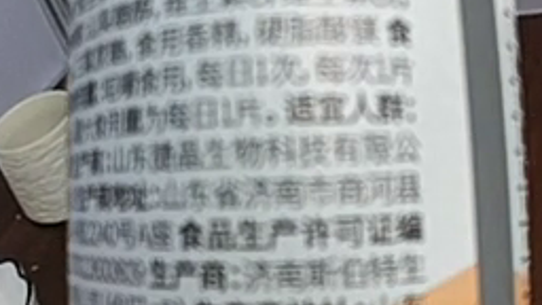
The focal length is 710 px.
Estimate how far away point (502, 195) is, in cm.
6.1
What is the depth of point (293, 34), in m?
0.06
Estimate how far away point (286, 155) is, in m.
0.05
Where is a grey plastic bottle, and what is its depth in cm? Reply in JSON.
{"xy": [299, 187], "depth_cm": 5.4}
